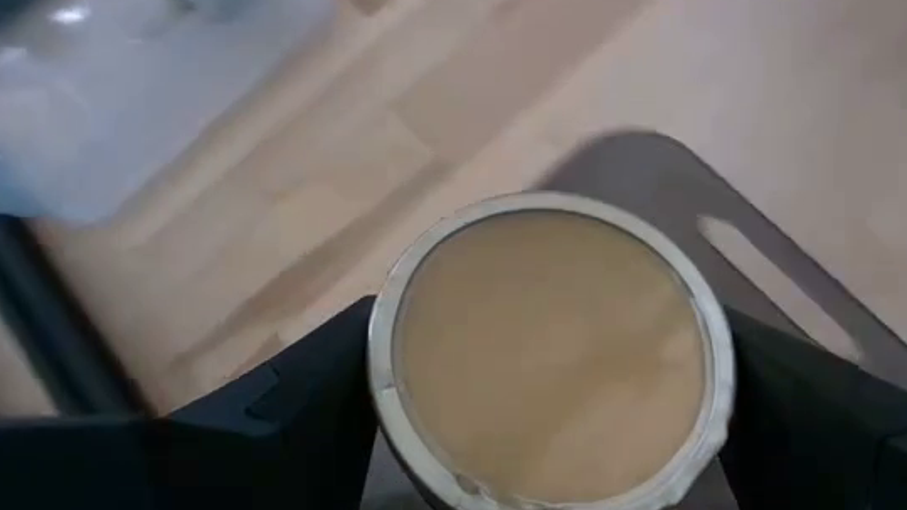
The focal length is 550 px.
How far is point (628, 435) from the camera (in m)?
0.079
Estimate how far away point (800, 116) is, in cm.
24.8
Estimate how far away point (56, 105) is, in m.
0.277
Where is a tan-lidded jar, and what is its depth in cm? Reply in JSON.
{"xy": [552, 349], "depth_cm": 8.5}
